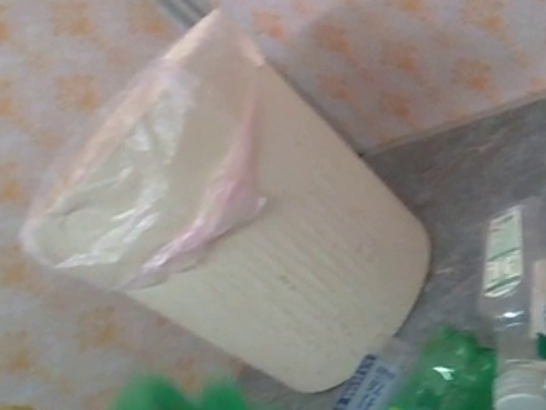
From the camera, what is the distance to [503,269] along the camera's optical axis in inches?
17.34

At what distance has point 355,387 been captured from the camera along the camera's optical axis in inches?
19.47

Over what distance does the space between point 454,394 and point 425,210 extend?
0.982 ft

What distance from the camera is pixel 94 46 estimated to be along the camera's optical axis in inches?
33.75

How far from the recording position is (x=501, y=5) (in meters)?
0.644

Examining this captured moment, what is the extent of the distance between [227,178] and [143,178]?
0.199ft

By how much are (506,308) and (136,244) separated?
10.81 inches

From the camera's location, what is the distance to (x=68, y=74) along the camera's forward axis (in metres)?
0.837

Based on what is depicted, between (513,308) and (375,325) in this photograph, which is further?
(375,325)

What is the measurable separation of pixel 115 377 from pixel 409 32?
0.532 metres

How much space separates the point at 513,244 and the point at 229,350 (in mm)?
299

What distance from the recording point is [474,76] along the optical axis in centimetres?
74.3

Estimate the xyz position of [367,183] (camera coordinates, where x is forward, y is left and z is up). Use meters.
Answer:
(0.611, -0.089, 0.020)

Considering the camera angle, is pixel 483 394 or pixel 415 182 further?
pixel 415 182

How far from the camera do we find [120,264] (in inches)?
20.78

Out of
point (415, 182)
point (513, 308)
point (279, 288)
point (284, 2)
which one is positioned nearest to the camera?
point (513, 308)

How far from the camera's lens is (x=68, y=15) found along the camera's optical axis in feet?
2.777

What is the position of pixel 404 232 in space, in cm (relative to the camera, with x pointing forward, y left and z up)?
(61.7, -12.5, -2.6)

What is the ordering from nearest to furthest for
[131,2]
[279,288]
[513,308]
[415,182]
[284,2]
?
[513,308], [279,288], [415,182], [284,2], [131,2]

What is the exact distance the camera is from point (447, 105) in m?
0.808

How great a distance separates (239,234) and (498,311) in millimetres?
208

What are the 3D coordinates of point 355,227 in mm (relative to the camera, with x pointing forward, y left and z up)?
(575, -73, -20)

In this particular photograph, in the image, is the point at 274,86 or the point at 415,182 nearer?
the point at 274,86
